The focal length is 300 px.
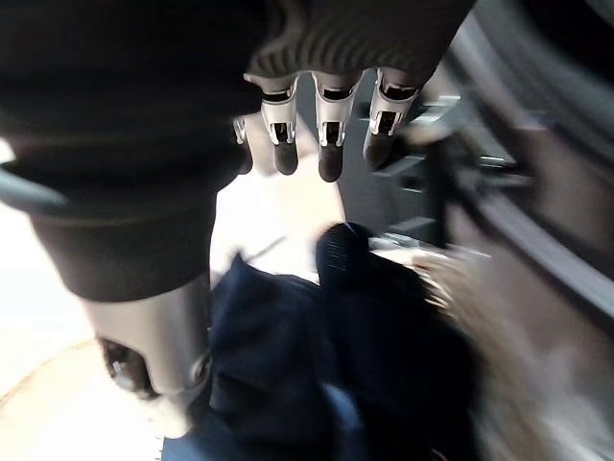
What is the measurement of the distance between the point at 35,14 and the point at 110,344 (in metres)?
0.064

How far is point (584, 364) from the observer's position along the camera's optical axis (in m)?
0.154

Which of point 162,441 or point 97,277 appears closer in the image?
point 97,277

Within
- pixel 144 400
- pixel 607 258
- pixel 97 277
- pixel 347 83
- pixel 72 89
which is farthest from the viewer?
pixel 607 258

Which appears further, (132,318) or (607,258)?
(607,258)

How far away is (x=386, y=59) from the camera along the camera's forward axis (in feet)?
0.224

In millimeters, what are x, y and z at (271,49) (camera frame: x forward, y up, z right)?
(60, 39, -4)

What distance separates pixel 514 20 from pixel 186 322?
8.08 inches

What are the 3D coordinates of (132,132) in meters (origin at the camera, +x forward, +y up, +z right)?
(0.046, 0.017, -0.024)

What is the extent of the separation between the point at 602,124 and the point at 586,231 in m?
0.051

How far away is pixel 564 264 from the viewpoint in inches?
6.23

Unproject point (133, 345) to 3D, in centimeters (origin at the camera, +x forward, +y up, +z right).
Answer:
(7.2, -2.4, -3.8)

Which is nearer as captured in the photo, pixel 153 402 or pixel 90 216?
pixel 90 216

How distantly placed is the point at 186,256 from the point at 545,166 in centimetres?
18.7

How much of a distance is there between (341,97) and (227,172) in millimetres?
90

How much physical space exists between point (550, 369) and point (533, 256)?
6.3 cm

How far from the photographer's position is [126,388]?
0.256ft

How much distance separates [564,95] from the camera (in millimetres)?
145

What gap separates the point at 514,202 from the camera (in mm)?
175

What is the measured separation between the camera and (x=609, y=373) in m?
0.147

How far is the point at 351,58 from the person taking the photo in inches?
2.60

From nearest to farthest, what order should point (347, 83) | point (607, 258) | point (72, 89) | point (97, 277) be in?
point (72, 89), point (97, 277), point (347, 83), point (607, 258)

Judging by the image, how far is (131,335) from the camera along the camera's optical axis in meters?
0.071
